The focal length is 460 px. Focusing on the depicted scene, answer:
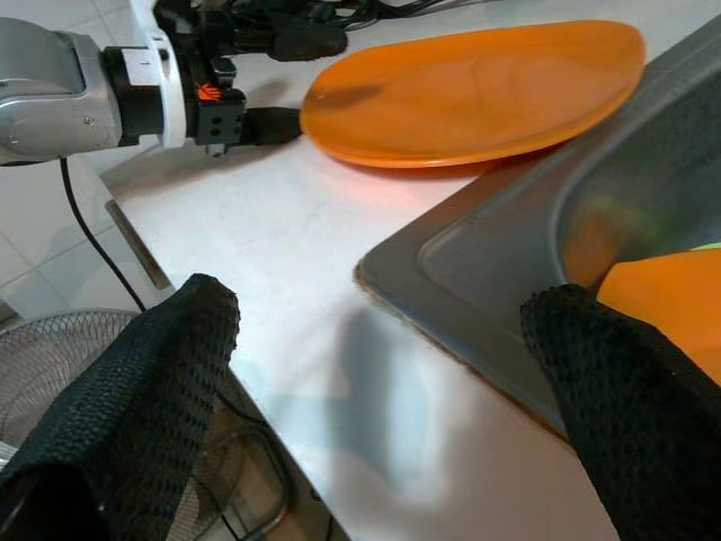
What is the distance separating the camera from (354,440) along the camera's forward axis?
0.153m

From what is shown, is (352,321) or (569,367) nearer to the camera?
(569,367)

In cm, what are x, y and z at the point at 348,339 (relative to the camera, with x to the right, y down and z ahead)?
(-0.4, 3.2, 18.6)

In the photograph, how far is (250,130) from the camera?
31.7 cm

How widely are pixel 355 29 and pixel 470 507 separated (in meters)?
0.538

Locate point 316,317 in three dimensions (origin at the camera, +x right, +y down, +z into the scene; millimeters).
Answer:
(-19, 24, 200)

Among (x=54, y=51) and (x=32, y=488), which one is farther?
(x=54, y=51)

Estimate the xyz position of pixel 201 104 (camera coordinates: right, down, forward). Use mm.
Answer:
(-92, -93, 261)

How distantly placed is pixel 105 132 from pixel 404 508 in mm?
248

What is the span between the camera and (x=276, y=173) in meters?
0.306

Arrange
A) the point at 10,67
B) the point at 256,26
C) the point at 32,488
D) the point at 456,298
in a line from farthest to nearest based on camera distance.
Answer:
the point at 256,26, the point at 10,67, the point at 456,298, the point at 32,488

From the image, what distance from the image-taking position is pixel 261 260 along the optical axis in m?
0.240

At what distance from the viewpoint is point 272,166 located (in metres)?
0.313

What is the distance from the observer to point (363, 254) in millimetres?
225

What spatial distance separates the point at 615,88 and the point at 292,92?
0.263m

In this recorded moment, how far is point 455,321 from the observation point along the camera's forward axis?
0.576 ft

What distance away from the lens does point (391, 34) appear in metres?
0.496

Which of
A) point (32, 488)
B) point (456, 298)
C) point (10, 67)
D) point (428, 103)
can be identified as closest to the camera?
point (32, 488)

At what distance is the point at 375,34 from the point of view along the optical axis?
1.667ft

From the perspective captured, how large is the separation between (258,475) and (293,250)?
80.0 cm

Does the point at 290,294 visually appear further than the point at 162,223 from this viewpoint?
No

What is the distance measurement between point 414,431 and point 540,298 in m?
0.076

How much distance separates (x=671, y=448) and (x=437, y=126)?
25.8cm
